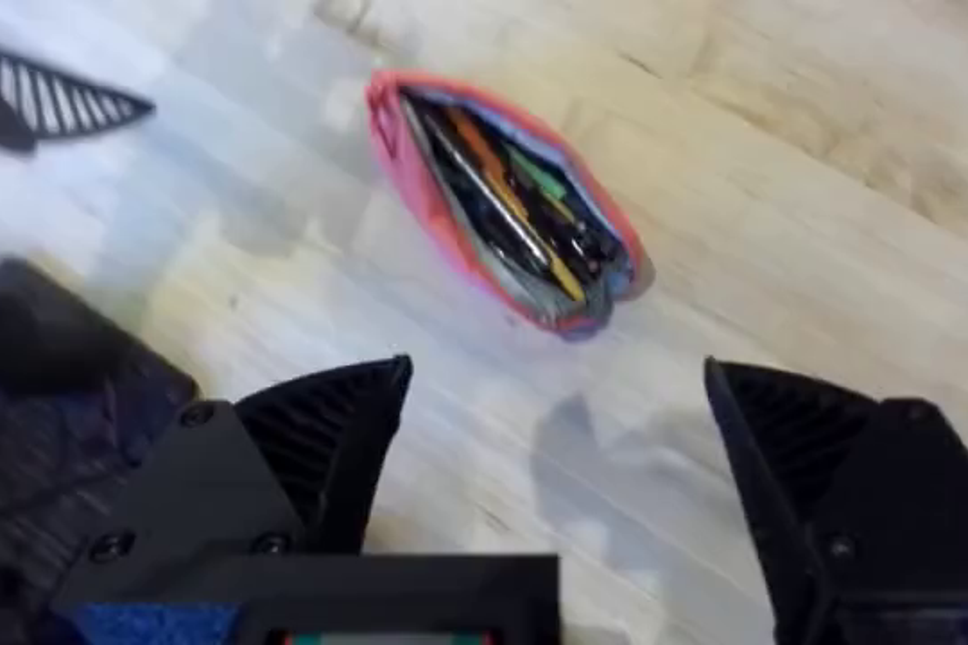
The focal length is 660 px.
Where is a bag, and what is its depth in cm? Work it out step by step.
Position in the image: (526, 223)
Edge pixels: (388, 72), (610, 313)
Size in pixels = sqrt((610 - 388)^2 + (313 - 72)^2) = 328 px
Physical size: about 21.2 cm
Distance from the camera = focal length * physical size / size in pixels = 660 * 21.2 / 328 = 42.7 cm
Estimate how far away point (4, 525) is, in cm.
49.4
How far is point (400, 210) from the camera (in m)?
0.50
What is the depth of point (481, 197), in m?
0.44
